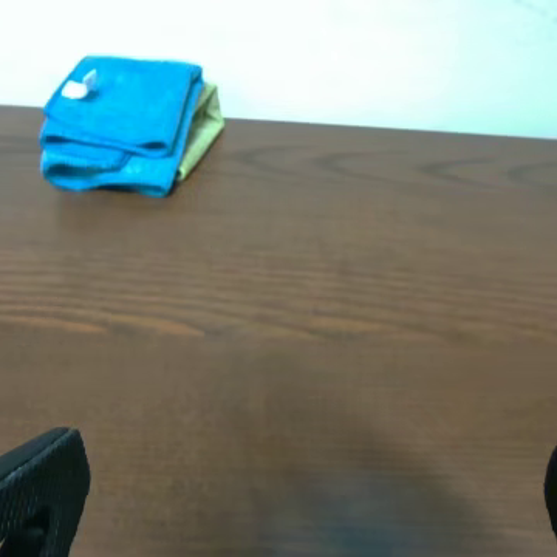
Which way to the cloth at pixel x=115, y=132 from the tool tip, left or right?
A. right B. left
B
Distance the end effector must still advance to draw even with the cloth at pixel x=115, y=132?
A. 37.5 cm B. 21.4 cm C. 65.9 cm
A
